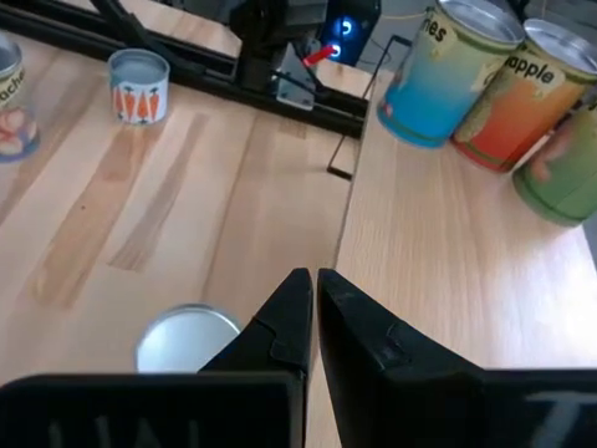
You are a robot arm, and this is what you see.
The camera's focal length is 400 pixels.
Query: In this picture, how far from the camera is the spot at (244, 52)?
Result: 50.0cm
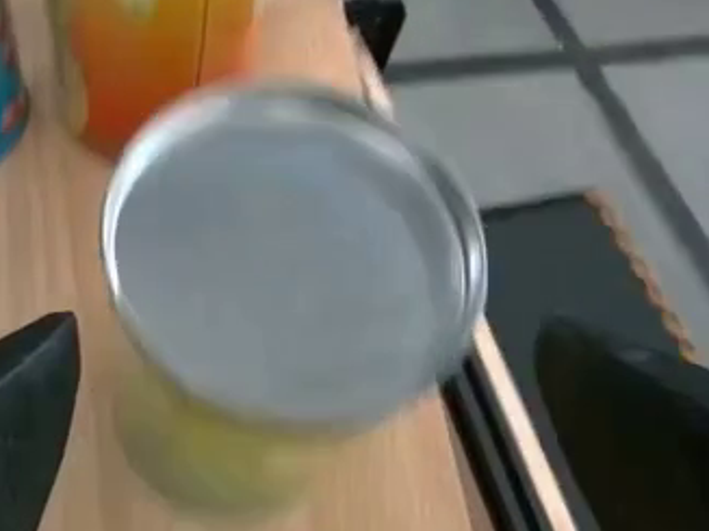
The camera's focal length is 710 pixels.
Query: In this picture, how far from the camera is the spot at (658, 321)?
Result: 147.9cm
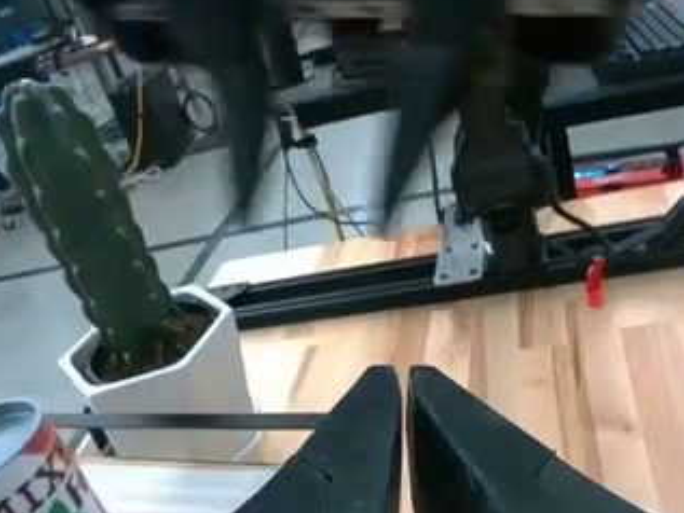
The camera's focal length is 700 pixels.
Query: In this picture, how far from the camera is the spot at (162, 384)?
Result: 51.1cm
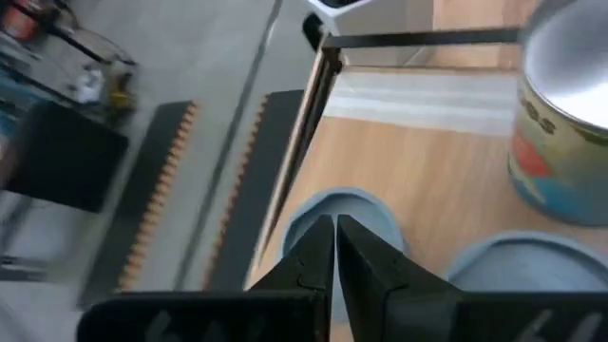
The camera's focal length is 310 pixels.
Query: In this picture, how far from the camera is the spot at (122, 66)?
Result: 292.6cm
